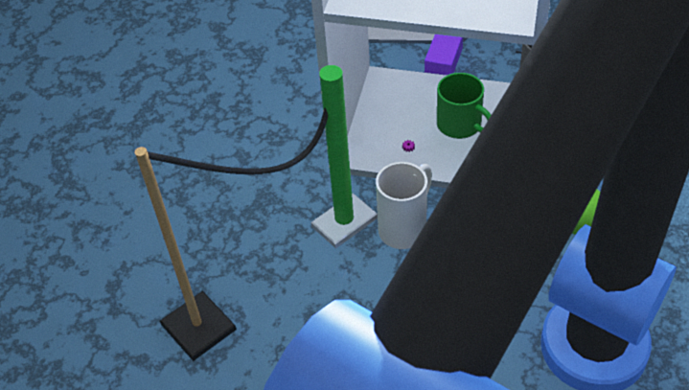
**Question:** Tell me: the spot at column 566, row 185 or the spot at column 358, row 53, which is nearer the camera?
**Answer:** The spot at column 566, row 185.

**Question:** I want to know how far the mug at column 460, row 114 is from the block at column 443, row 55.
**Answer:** 0.18 m.

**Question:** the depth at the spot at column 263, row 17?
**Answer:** 1.75 m.

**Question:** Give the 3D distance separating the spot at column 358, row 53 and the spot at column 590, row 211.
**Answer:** 0.45 m.

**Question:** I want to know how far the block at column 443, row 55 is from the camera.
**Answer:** 1.59 m.

